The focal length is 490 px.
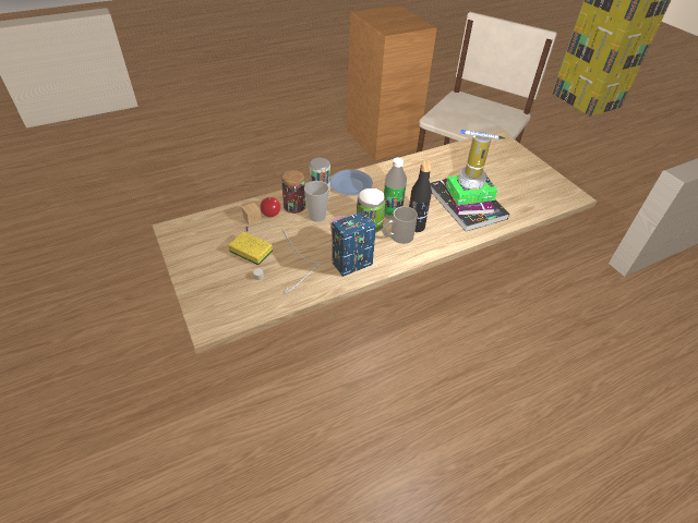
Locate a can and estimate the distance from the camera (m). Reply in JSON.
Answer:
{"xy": [471, 181], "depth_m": 1.511}

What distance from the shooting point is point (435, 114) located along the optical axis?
2.40 metres

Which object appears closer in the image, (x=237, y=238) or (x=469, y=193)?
(x=237, y=238)

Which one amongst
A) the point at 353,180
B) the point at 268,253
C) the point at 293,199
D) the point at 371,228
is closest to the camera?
the point at 371,228

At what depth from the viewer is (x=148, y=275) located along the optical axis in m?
2.22

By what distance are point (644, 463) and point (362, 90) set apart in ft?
7.23

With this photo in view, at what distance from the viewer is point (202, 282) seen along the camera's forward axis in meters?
1.34

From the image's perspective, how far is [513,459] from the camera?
66.16 inches

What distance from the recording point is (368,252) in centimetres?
135.7

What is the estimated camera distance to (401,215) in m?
1.48

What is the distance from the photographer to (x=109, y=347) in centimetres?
194.9

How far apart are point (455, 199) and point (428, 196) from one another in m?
0.17

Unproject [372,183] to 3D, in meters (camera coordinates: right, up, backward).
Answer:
(0.079, 0.263, -1.650)

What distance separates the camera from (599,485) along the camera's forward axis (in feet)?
5.34

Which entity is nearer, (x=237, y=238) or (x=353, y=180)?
(x=237, y=238)

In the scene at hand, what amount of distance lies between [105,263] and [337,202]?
1296 millimetres

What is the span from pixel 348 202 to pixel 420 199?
0.28m

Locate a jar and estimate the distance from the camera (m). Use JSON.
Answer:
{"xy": [372, 205], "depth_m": 1.417}

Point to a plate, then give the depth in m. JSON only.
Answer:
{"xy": [350, 182], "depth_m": 1.674}

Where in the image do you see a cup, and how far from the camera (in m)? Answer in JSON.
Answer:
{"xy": [316, 202], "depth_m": 1.464}

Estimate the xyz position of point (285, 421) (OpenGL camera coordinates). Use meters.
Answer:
(-0.229, -0.573, -1.753)
